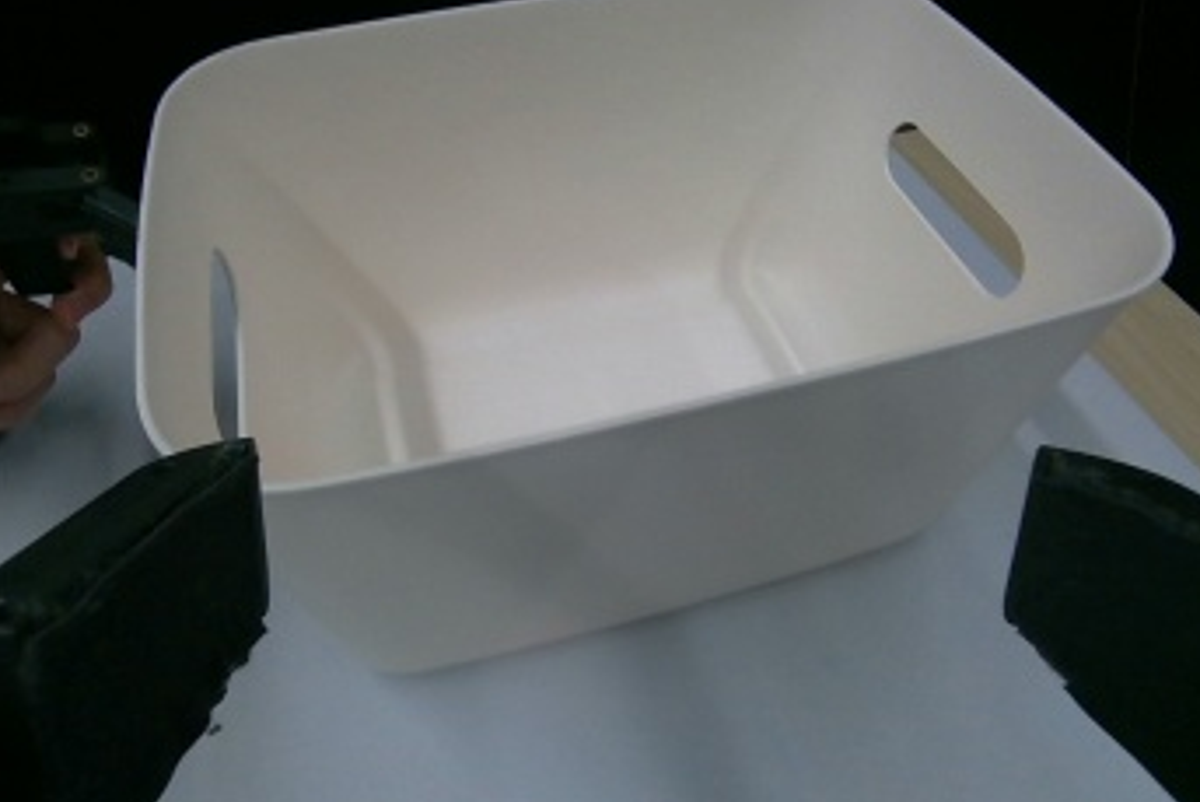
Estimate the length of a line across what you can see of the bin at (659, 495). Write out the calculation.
Actual span ≈ 25.9 cm
Edge pixels: (139, 390), (1164, 219)
Span in pixels = √((1164 − 139)² + (390 − 219)²) = 1039 px
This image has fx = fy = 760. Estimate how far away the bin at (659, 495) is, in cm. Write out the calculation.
Depth = focal length × actual span / span in pixels = 760 × 25.9 / 1039 = 18.9 cm
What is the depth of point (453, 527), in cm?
18.0
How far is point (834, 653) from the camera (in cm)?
27.8
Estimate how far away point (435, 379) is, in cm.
35.5
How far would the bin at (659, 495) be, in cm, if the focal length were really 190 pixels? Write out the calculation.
Depth = focal length × actual span / span in pixels = 190 × 25.9 / 1039 = 4.7 cm
